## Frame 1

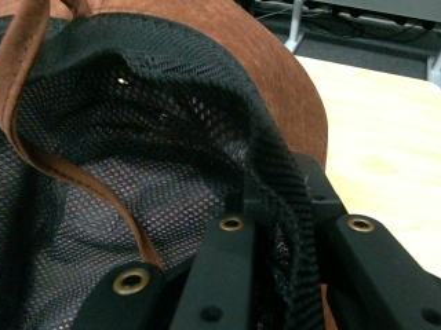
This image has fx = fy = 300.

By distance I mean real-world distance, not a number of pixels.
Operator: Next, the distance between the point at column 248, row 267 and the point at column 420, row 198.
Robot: 27.7 cm
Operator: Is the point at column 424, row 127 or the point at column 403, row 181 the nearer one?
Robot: The point at column 403, row 181
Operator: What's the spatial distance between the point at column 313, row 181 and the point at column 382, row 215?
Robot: 20.9 cm
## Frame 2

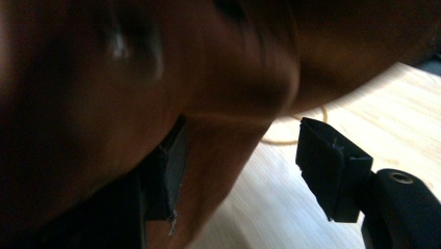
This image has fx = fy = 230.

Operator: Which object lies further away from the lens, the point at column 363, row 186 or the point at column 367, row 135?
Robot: The point at column 367, row 135
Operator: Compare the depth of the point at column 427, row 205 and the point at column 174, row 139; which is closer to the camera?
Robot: The point at column 427, row 205
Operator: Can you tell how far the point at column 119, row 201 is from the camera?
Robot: 6.0 cm
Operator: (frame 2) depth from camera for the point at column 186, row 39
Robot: 8.3 cm
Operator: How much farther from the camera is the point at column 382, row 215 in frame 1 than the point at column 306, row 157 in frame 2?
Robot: 16.6 cm
